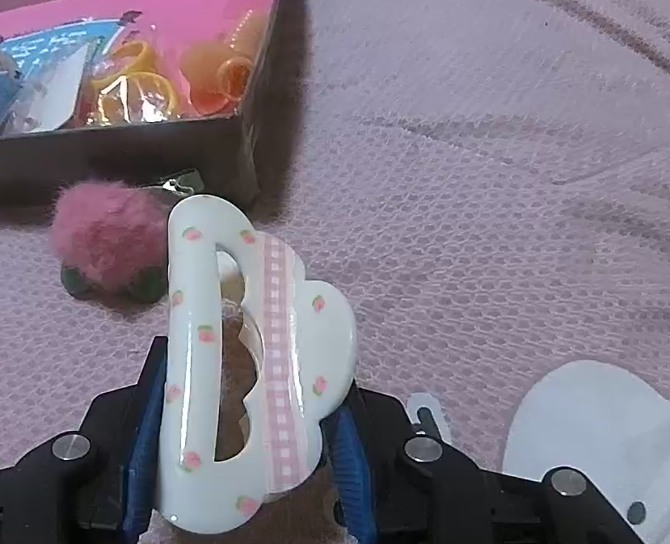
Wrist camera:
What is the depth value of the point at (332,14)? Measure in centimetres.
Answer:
25.6 cm
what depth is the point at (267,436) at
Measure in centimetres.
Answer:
9.0 cm
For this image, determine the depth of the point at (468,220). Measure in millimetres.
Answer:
170 mm
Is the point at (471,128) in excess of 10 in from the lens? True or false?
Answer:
False
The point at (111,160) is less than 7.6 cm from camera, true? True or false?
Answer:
False
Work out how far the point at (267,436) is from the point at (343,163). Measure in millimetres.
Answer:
122 mm
